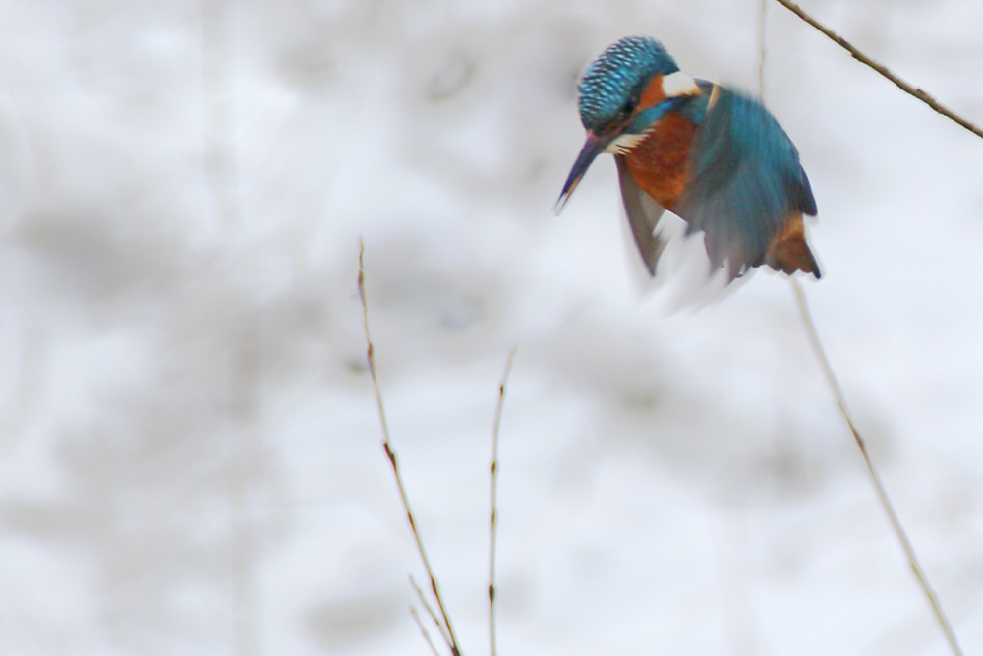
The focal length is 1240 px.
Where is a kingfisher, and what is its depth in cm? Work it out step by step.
Pixel: (694, 160)
Edge pixels: (588, 70), (818, 267)
Size in the image = √((818 − 588)² + (267 − 70)²) = 303 px
Actual size ≈ 12.0 cm
Distance = focal length × actual size ÷ size in the image = 1240 × 12.0 ÷ 303 = 49.1 cm
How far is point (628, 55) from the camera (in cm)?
48.2
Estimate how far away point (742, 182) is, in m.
0.49
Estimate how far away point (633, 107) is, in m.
0.48
